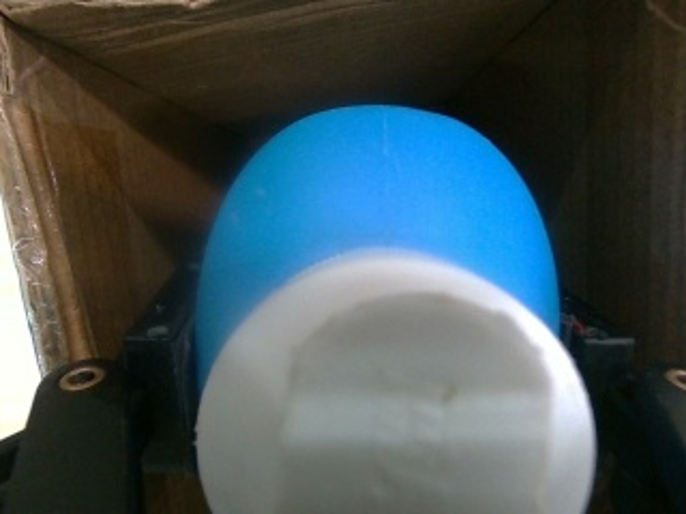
(1) Roughly how far is the spot at column 674, row 71 from the spot at column 672, row 155 in the actual scene? Report lengths in millimetres.
Solution: 11 mm.
(2) I'd like the distance from the camera to the spot at column 674, row 71. Report lengths in millimetres.
Solution: 68 mm.
(3) Which lies at a shorter distance from the camera: the spot at column 187, row 67 or the spot at column 322, row 405?
Solution: The spot at column 322, row 405.
(4) How far into the scene is the spot at column 93, row 273, counting from the camera? Report lengths in millimetres.
Solution: 79 mm.
(5) So which is further, the spot at column 672, row 155 or the spot at column 534, row 52?
Solution: The spot at column 534, row 52.
